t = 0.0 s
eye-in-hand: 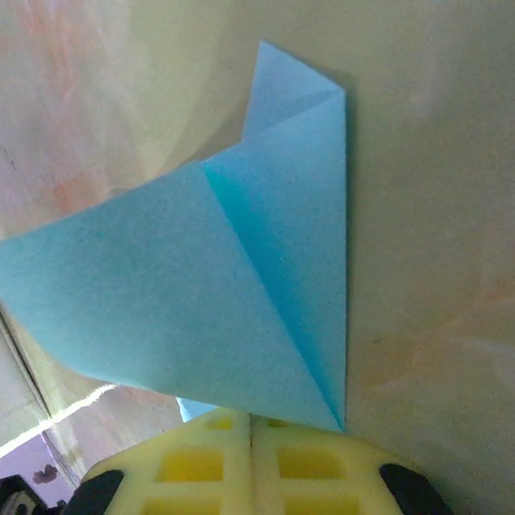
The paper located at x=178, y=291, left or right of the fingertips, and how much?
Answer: left by 1.3cm
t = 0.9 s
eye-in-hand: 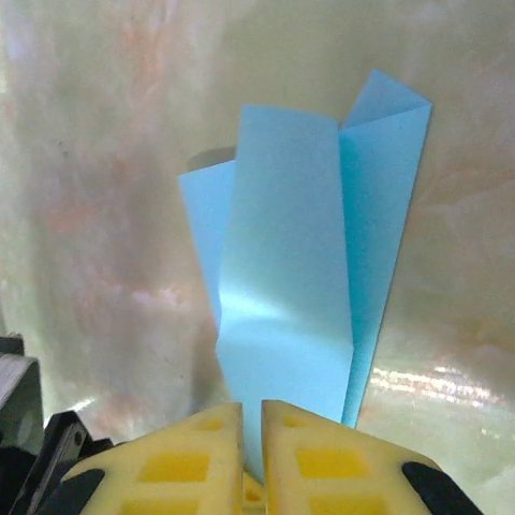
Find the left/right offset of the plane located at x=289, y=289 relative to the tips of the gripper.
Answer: right by 1.0cm
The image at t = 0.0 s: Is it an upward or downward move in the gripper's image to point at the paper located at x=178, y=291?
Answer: up
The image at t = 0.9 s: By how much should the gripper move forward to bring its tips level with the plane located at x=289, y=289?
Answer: 2.8cm
